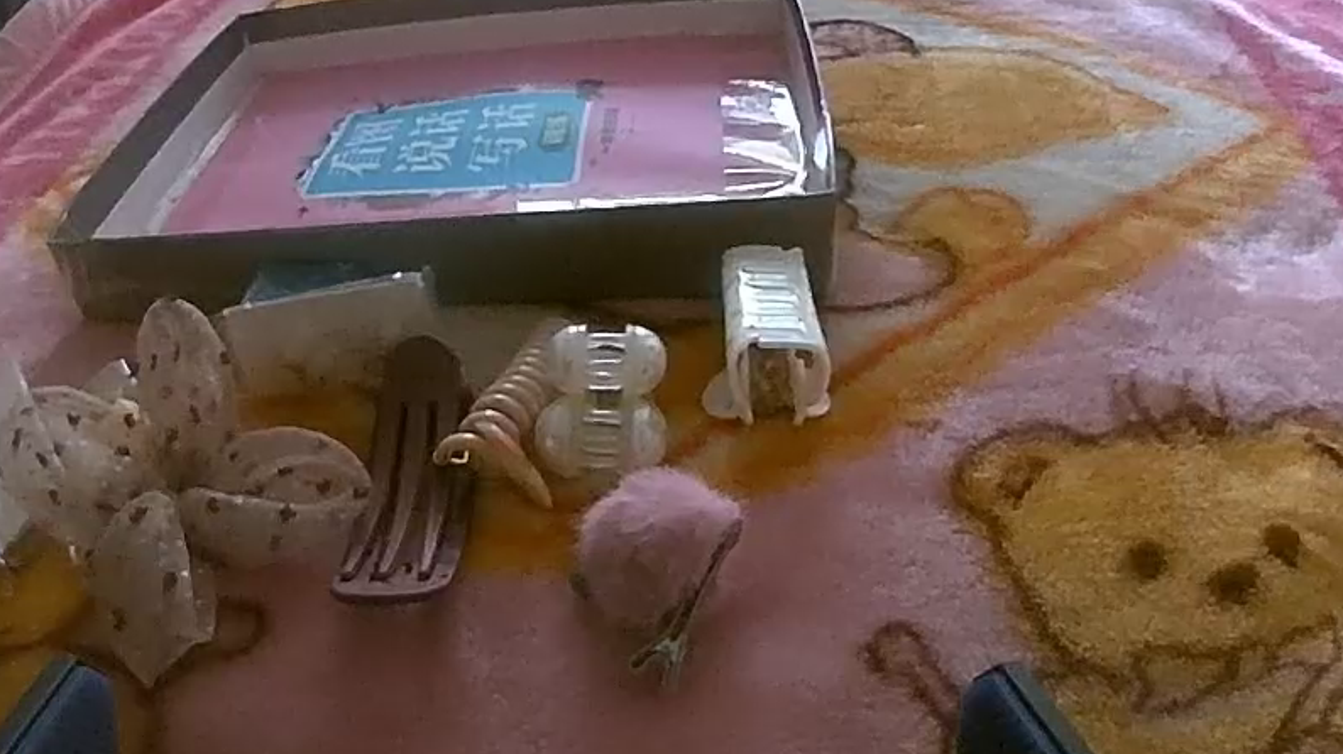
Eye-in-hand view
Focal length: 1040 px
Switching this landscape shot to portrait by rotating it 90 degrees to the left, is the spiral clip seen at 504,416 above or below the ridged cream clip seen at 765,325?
below
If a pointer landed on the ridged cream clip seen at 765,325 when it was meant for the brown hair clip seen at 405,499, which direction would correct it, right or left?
left
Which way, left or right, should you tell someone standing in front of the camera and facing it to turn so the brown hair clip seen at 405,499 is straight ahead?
right
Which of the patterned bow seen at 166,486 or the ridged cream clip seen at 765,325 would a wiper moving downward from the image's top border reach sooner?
the ridged cream clip
